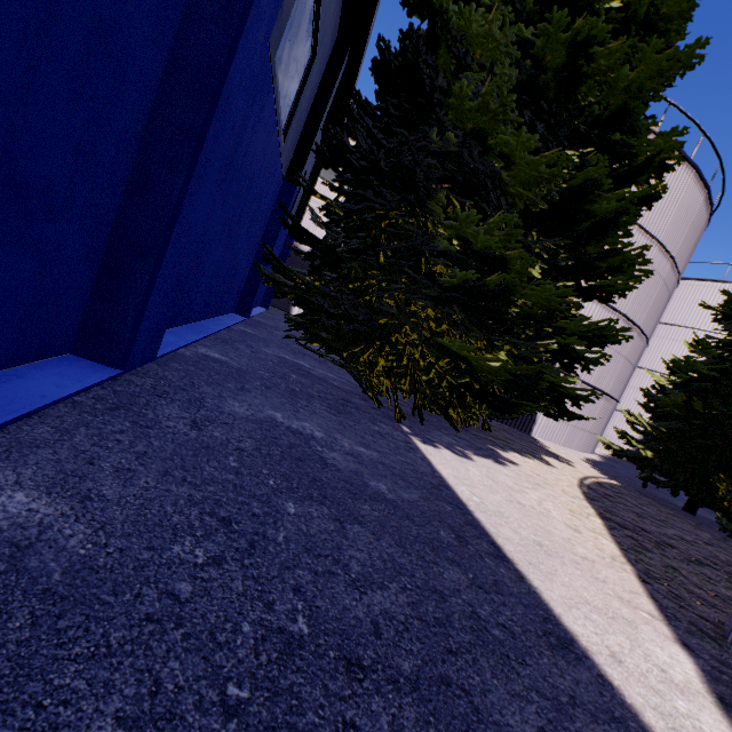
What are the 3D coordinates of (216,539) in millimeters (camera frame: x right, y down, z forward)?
(-855, 992, 2096)

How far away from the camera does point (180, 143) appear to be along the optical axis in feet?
11.6

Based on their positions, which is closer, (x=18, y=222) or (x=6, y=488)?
(x=6, y=488)

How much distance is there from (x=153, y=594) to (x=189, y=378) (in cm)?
336

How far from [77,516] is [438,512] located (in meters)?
2.96

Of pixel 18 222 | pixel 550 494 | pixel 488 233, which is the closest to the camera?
pixel 18 222

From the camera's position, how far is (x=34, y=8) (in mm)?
2010

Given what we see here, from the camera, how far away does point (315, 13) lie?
28.2ft

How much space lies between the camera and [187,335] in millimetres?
6660

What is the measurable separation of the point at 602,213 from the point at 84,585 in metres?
10.3

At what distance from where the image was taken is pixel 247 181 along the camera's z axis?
802 centimetres

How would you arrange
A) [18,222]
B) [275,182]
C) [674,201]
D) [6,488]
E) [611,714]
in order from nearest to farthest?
[6,488] → [611,714] → [18,222] → [275,182] → [674,201]

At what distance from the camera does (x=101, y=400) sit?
3.12m

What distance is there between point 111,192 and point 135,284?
83cm

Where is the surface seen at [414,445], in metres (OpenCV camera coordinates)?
(0.78, 1.27, 5.87)

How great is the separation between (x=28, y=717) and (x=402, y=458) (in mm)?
4163

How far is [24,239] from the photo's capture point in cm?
256

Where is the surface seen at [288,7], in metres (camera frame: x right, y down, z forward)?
(-1.32, -6.11, 6.23)

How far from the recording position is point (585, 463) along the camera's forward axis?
12758mm

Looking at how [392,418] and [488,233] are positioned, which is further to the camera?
[392,418]

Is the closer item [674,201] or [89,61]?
[89,61]

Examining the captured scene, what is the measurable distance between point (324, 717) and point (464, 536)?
7.52 feet

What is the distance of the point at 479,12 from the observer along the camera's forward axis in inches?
212
